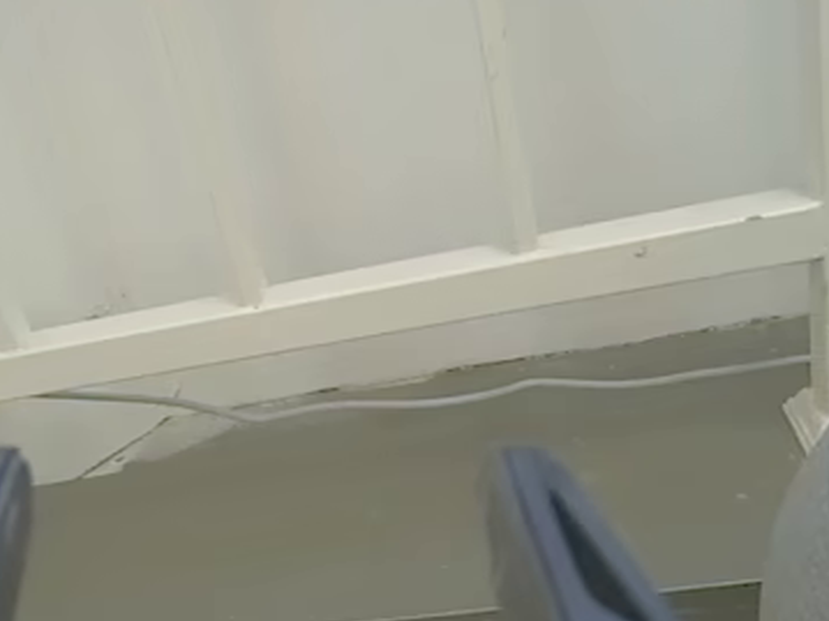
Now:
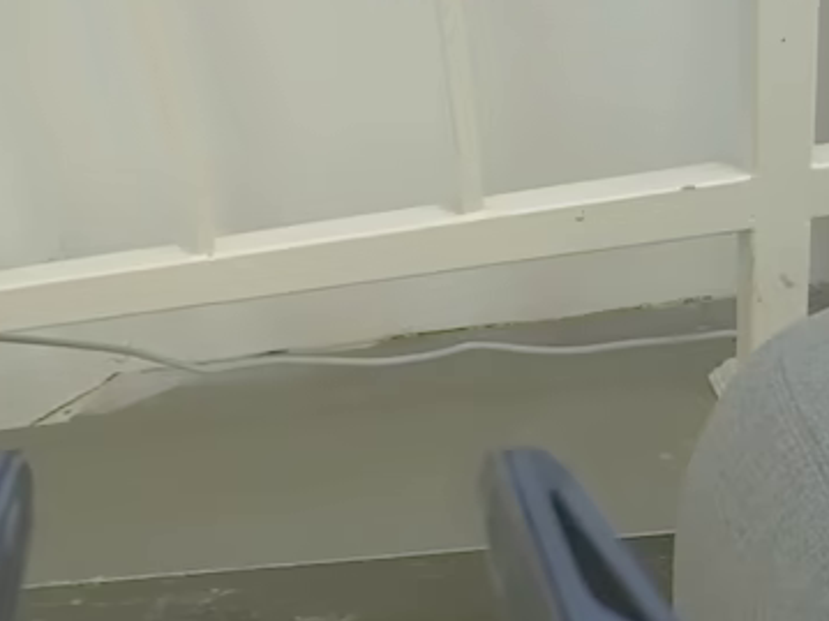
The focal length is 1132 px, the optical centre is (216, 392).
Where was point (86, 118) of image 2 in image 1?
[126, 165]
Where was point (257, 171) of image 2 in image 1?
[302, 210]
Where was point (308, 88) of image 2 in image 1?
[350, 124]
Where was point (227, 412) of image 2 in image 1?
[281, 459]
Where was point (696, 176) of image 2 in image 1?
[761, 205]
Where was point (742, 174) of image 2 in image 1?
[810, 201]
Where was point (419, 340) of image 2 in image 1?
[476, 376]
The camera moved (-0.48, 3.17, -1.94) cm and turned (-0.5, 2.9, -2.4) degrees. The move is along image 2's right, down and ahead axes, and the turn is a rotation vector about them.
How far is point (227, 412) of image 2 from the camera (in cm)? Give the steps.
Match in image 1: (281, 459)
Lens distortion: small
With the camera's turn undone = (281, 459) rotated by (0.5, -2.9, 2.4) degrees = (221, 450)
Disparity in y = 450 - 412 = 38 px
Pixels from centre = 450 - 392 = 58 px
Depth = (focal length × move down - pixels from centre × move ahead) / disparity = (1132 × 3.17 - 58 × (-1.94)) / 38 = (3588.44 - (-112.52)) / 38 = 3700.96 / 38 = 97.4 cm
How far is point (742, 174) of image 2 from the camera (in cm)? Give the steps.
Match in image 1: (810, 201)
Lens distortion: small
With the camera's turn undone = (810, 201) rotated by (0.5, -2.9, 2.4) degrees = (747, 219)
Disparity in y = 219 - 174 = 45 px
Pixels from centre = 219 - 392 = -173 px
Depth = (focal length × move down - pixels from centre × move ahead) / disparity = (1132 × 3.17 - (-173) × (-1.94)) / 45 = (3588.44 - 335.62) / 45 = 3252.82 / 45 = 72.3 cm
